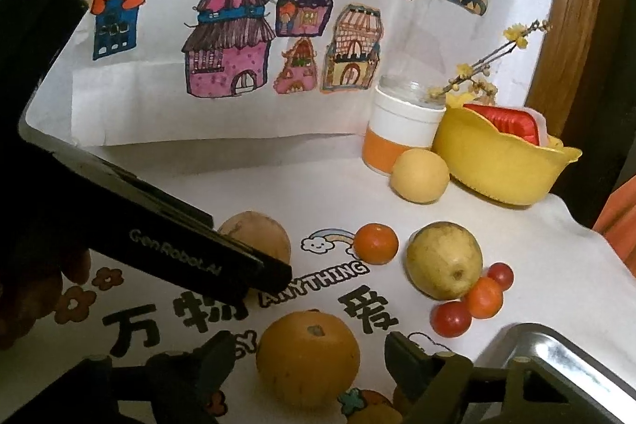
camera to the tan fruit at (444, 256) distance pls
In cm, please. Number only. 20.8
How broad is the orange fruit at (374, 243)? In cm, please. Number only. 3.3
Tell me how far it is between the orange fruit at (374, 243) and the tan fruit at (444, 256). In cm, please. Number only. 5.5
